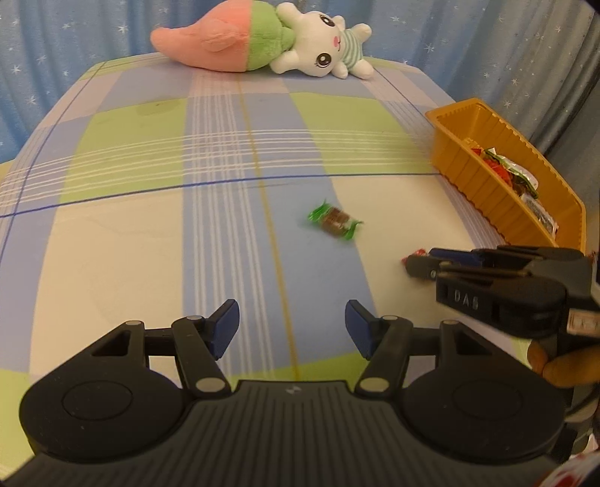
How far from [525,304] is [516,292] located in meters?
0.013

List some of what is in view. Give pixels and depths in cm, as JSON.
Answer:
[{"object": "plush rabbit", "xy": [323, 49], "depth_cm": 36.9}, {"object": "green candy", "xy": [334, 223], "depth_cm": 23.7}]

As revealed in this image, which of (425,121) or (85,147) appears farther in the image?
(425,121)

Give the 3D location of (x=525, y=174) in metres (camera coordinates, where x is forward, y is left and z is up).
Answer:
(0.310, -0.356, 0.096)

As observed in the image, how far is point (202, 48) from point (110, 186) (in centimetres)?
25.4

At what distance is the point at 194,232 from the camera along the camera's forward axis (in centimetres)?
22.7

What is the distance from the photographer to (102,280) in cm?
18.9

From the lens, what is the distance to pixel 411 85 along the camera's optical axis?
1.582 ft

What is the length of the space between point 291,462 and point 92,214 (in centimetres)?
27.3

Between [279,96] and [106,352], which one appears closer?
[106,352]

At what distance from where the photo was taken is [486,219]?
11.43 inches

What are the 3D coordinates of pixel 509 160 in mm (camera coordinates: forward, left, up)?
(345, -355, 127)

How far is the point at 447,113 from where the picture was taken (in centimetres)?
28.9

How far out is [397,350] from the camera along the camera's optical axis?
74 millimetres

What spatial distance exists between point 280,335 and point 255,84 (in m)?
0.357

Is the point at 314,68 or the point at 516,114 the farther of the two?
the point at 516,114

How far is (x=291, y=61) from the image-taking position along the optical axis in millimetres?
379

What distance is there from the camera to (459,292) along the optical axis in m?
0.147
